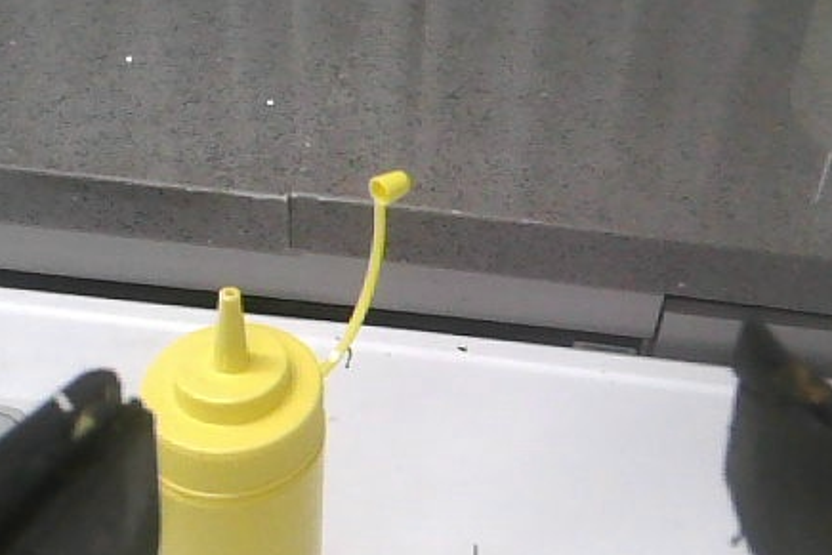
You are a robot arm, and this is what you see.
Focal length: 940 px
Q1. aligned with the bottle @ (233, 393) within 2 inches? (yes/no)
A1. No.

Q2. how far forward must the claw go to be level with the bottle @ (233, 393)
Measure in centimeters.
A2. About 15.1 centimeters.

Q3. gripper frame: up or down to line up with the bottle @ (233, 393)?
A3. Down.

